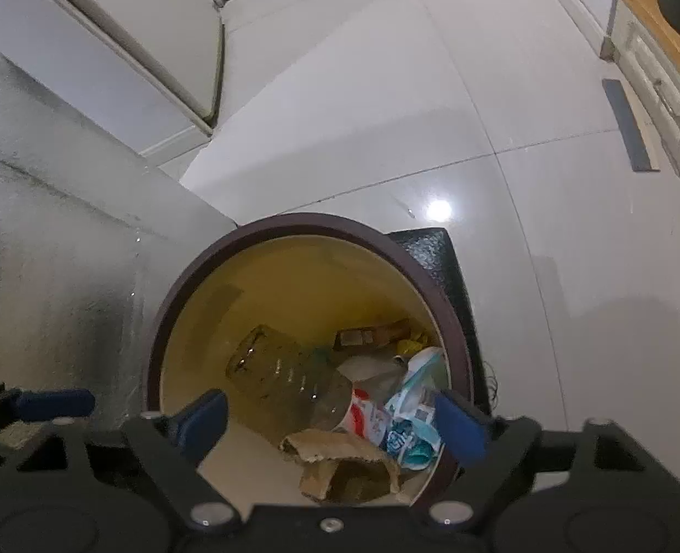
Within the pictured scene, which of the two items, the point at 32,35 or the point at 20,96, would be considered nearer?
the point at 20,96

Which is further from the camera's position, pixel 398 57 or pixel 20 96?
pixel 398 57

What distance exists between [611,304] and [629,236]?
14.4 centimetres

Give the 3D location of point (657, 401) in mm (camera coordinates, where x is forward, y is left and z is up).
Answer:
(554, -584, -220)

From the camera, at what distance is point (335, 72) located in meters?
0.983

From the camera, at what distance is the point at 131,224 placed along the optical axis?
55.1 centimetres

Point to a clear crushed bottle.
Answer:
(287, 382)

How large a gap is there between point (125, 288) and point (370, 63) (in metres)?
0.812

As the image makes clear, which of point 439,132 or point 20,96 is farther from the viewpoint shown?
point 439,132

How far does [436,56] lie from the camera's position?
89.6 centimetres

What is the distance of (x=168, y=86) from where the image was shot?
886 millimetres

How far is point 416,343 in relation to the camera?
0.426 meters

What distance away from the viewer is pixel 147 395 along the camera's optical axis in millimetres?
289

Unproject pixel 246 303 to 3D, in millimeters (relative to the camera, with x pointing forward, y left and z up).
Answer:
(350, 81, -23)

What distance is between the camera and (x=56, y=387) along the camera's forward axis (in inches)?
14.52

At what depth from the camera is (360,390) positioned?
38.7 centimetres

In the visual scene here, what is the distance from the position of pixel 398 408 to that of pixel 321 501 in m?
0.113

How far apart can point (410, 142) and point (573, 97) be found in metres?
0.404
